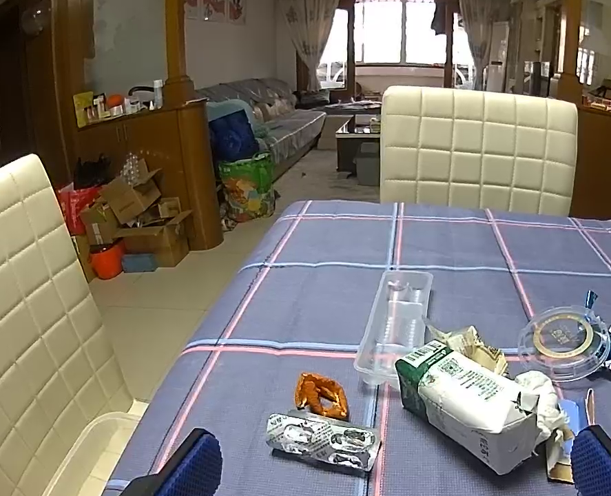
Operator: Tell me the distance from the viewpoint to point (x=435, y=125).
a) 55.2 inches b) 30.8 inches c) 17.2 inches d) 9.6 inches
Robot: b)
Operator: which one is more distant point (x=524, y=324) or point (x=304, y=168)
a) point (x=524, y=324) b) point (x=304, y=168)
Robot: b)
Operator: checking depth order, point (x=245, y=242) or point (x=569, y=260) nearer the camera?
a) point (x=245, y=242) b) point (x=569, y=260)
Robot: b)
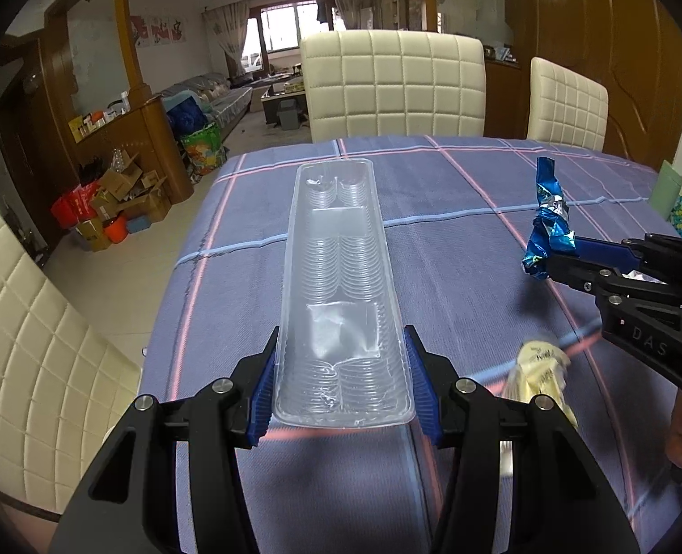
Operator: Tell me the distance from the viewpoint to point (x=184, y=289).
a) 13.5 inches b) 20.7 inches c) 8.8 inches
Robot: c)
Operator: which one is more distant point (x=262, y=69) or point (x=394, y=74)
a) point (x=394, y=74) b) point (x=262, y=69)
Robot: b)
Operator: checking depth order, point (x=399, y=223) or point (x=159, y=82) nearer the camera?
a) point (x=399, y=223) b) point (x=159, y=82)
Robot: a)
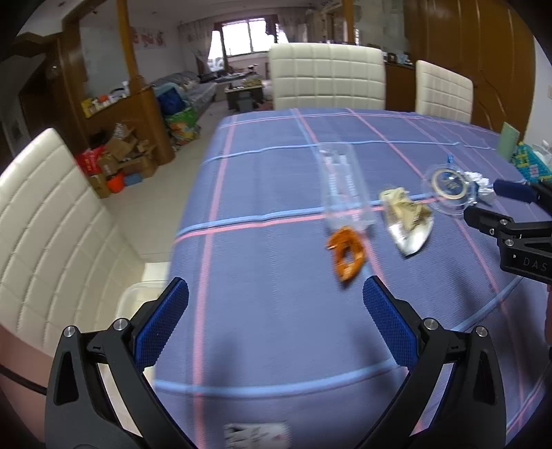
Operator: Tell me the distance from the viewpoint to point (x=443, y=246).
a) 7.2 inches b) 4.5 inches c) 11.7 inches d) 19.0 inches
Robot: a)
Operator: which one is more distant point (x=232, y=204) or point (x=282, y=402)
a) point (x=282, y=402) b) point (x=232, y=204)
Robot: b)
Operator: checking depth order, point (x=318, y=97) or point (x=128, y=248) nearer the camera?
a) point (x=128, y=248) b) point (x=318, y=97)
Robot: a)
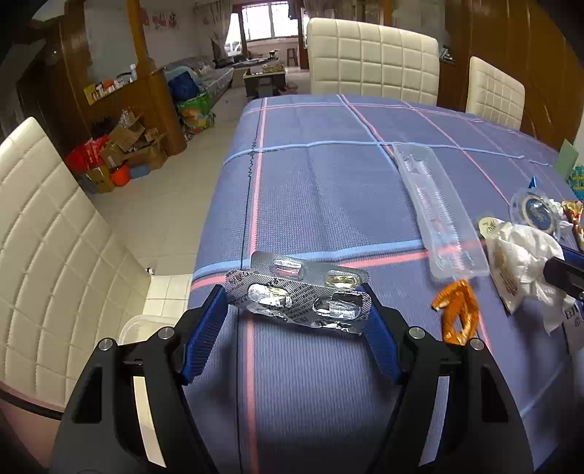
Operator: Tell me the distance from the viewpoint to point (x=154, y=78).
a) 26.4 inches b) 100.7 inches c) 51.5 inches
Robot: c)
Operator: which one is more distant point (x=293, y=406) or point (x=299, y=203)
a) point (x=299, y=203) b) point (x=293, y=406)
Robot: a)
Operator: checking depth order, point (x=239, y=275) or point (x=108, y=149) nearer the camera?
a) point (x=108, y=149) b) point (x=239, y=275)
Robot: b)
